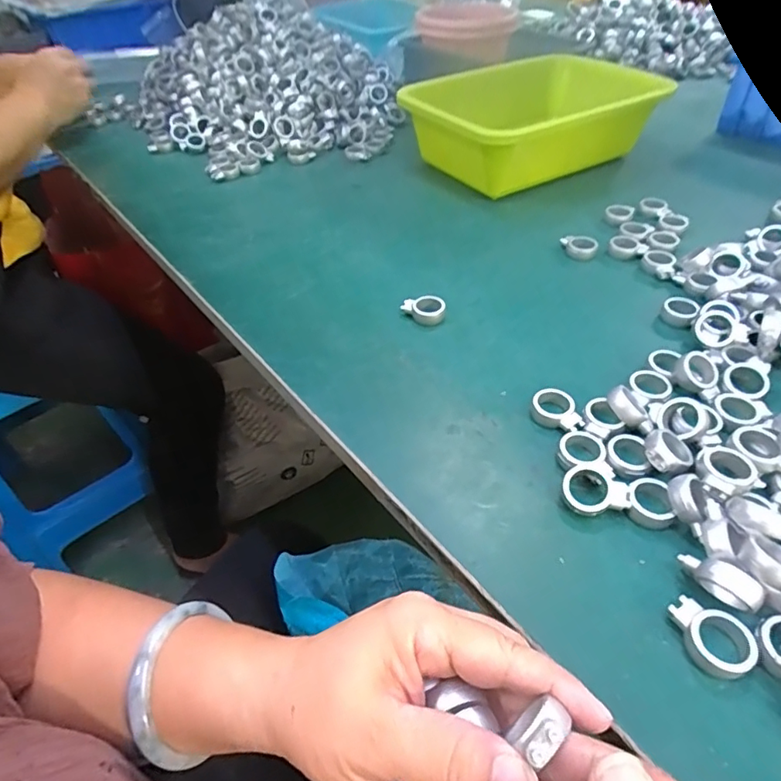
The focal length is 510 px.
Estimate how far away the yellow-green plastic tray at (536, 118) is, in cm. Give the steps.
Edges: (417, 146), (676, 87)
Actual span: about 30.5 cm
Apparent span = sqrt((676 - 417)^2 + (146 - 87)^2) = 266 px
Distance = focal length * actual span / apparent span = 510 * 30.5 / 266 = 58.5 cm
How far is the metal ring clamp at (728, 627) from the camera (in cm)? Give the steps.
Edges: (678, 598), (751, 671)
Actual span: about 4.5 cm
Apparent span = sqrt((751 - 678)^2 + (671 - 598)^2) = 103 px
Distance = focal length * actual span / apparent span = 510 * 4.5 / 103 = 22.3 cm
